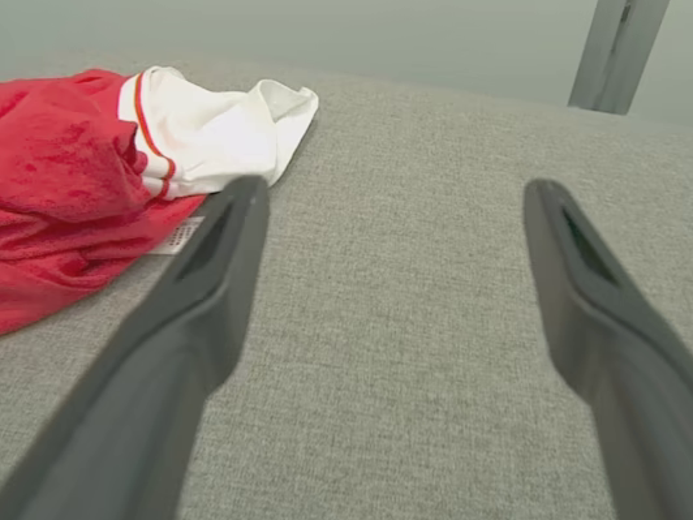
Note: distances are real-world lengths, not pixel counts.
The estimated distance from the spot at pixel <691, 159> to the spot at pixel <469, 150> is 153 mm.
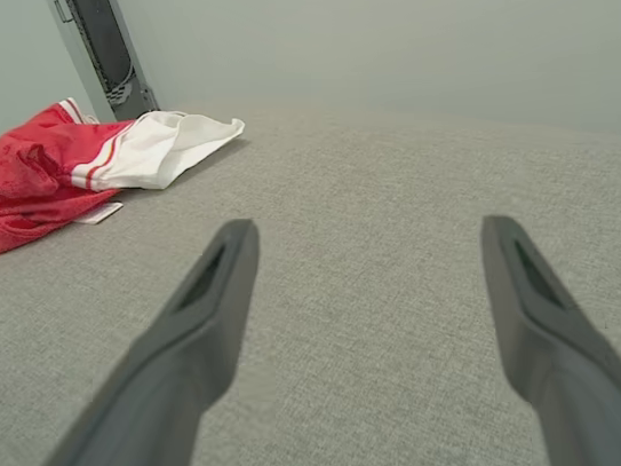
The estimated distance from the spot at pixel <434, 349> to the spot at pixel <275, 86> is 801 mm.
